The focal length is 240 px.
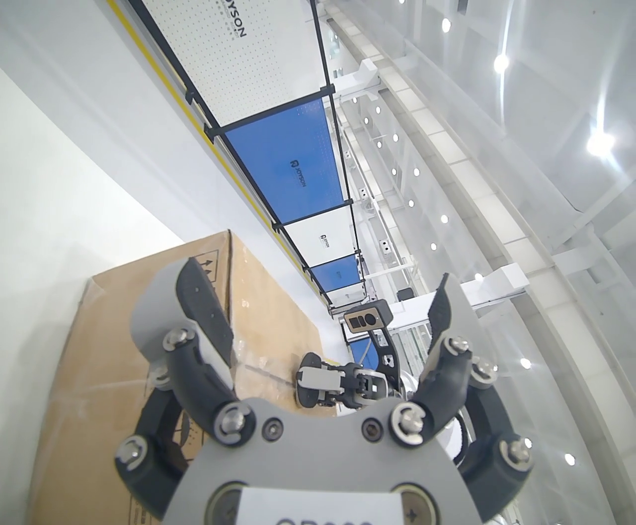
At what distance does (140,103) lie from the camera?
1292 mm

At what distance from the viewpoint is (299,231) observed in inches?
132.84

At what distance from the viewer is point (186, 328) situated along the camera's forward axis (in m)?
0.074

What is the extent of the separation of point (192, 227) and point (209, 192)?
47.4 centimetres

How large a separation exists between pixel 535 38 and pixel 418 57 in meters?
3.492

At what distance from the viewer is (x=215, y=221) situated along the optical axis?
181.0 centimetres

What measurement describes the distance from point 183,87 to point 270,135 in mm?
762

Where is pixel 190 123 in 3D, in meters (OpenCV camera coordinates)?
(-1.024, -1.076, 1.780)

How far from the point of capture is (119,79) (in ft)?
3.783

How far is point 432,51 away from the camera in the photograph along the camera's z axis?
5.830 m

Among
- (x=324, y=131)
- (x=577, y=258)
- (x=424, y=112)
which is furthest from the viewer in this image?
(x=424, y=112)

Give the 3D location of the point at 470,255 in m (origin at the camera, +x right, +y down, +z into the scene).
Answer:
(4.203, -0.185, 6.628)

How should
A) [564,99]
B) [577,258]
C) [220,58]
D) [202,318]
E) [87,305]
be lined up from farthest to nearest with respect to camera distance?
[577,258]
[564,99]
[220,58]
[87,305]
[202,318]

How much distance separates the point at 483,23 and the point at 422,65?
2193 mm

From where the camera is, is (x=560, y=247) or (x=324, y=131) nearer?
(x=324, y=131)

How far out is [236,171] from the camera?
95.72 inches

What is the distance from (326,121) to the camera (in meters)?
2.143

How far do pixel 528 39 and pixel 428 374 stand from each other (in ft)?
21.015

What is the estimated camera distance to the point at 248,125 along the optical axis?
2.075 metres

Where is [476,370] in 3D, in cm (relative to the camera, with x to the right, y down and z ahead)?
(5.0, 3.5, 7.5)

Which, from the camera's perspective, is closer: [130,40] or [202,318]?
[202,318]

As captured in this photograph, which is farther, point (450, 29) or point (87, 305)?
point (450, 29)

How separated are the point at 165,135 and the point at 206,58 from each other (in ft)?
2.282
